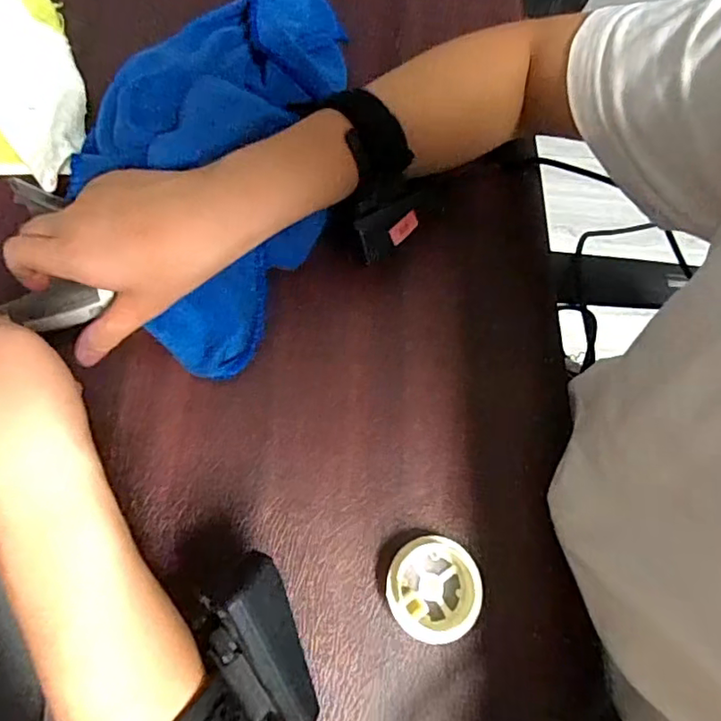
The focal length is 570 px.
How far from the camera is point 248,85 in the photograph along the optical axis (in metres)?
0.39

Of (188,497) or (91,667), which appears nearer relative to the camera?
(91,667)

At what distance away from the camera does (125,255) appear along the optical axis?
0.28m

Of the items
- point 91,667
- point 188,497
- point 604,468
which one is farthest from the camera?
point 188,497

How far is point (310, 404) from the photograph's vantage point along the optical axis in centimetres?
34.7

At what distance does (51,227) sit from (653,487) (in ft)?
1.05

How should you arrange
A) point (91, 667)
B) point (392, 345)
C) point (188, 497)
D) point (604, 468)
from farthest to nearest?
point (392, 345)
point (188, 497)
point (604, 468)
point (91, 667)

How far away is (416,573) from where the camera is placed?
32.1 centimetres

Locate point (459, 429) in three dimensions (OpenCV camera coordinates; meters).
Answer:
(0.061, 0.040, 0.360)

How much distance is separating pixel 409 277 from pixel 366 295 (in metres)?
0.03

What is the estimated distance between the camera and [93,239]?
28.2cm

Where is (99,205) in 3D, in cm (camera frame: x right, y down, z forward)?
(-13.7, -8.2, 28.6)

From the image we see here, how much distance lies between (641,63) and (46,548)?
34.1 centimetres

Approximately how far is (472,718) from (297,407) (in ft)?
0.60

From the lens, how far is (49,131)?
38.6cm

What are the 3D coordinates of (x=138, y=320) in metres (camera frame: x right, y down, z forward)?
(-0.124, -0.024, 0.314)

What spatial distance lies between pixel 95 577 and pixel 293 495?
14.6 cm

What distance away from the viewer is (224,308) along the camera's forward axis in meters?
0.35

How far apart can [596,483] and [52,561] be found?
23.8 centimetres

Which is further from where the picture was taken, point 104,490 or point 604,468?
point 604,468

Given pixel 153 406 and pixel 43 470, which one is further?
pixel 153 406

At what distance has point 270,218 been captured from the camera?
0.30m

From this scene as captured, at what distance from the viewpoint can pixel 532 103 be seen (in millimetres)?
355
